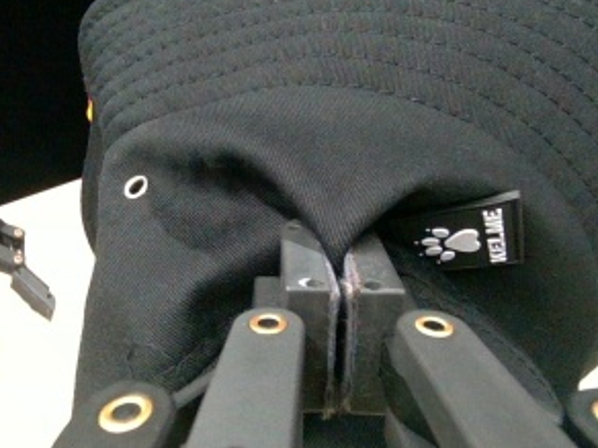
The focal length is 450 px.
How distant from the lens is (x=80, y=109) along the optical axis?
1194 millimetres

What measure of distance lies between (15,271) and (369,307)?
316 mm

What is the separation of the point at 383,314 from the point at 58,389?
37.0cm

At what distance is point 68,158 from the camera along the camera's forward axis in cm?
122.4

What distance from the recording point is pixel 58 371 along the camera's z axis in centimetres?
37.1

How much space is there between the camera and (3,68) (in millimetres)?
1018

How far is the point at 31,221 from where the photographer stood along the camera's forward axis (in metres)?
0.556

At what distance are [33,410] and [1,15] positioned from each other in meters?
0.991

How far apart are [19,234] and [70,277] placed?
0.159m

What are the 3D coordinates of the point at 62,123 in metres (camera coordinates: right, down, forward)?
(-0.641, -0.272, 1.172)

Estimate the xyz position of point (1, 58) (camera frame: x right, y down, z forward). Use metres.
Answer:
(-0.700, -0.390, 1.004)

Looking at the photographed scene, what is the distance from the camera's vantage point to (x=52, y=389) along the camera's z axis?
1.167 feet

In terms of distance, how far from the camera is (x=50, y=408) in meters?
0.342

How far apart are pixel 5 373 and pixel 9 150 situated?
93.8 cm

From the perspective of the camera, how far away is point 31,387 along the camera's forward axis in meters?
0.357

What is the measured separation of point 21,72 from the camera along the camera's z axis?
1050 mm

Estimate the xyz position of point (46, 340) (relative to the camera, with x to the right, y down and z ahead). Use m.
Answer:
(-0.232, 0.107, 0.398)
